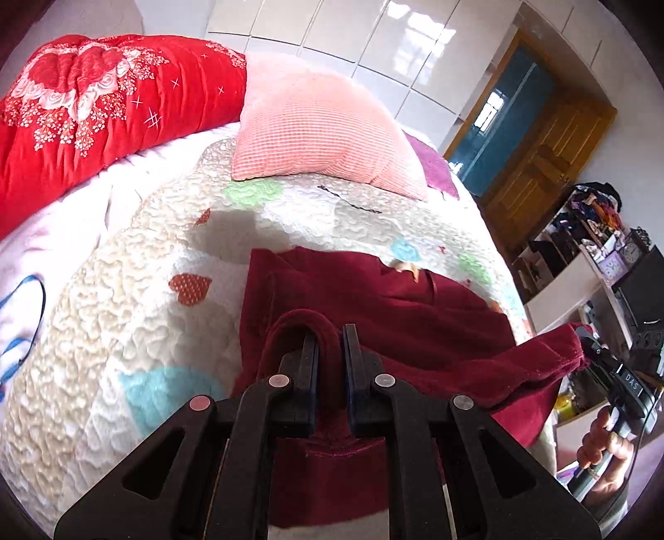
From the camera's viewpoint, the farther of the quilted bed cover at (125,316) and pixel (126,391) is the quilted bed cover at (125,316).
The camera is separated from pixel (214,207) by 12 inches.
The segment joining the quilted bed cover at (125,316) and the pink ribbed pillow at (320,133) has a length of 14 inches.
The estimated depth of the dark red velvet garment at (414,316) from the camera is 11 inches.
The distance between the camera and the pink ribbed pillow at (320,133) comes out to 14 inches.
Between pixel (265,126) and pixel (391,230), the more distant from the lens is pixel (391,230).
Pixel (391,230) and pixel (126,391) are 17 inches apart.
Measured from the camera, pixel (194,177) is 13 inches away.
